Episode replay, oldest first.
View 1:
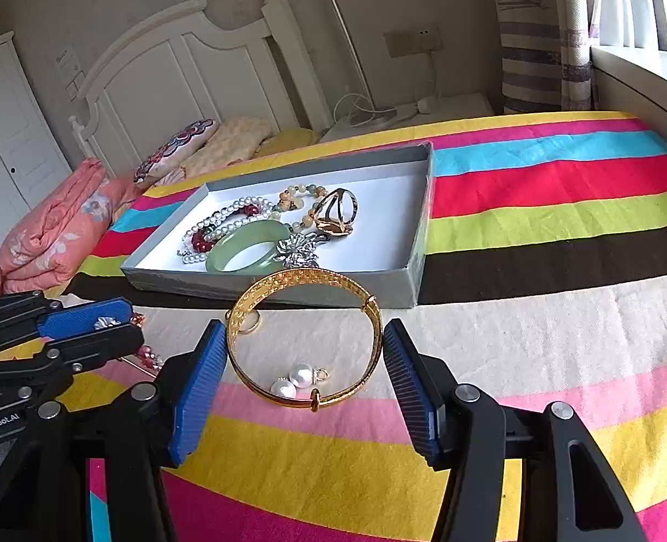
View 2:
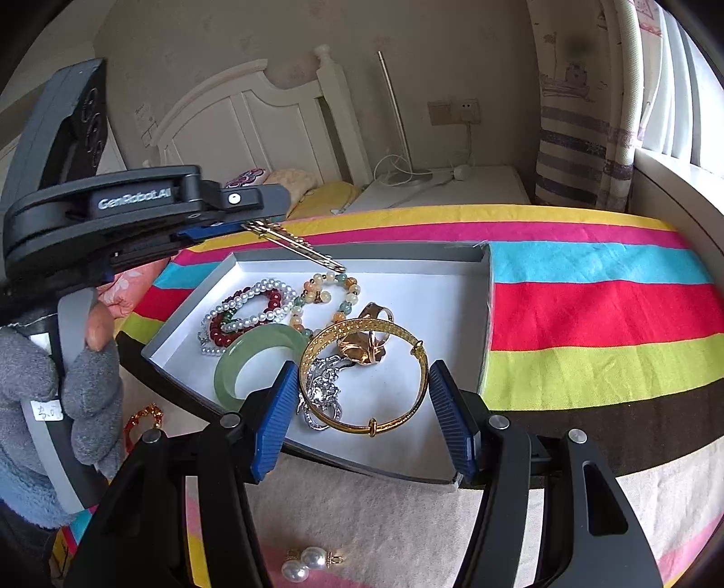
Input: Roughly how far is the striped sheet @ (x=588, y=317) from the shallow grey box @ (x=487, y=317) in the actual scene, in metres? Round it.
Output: roughly 0.09 m
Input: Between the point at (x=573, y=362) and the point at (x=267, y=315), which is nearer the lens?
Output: the point at (x=573, y=362)
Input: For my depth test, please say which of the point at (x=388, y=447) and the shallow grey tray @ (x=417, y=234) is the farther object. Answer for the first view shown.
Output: the shallow grey tray @ (x=417, y=234)
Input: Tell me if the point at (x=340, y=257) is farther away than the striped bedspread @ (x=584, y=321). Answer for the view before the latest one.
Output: yep
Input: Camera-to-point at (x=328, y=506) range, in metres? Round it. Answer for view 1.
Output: roughly 0.12 m
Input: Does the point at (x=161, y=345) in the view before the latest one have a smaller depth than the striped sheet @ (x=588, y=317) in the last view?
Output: nope
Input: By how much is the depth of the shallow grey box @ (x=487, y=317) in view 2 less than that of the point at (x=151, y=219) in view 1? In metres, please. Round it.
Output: 0.33 m
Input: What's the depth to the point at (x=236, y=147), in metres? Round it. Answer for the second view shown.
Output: roughly 1.06 m
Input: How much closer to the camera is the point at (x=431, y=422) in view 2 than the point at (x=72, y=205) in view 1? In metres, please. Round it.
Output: 0.81 m
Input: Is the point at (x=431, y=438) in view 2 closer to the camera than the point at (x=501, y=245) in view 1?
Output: yep
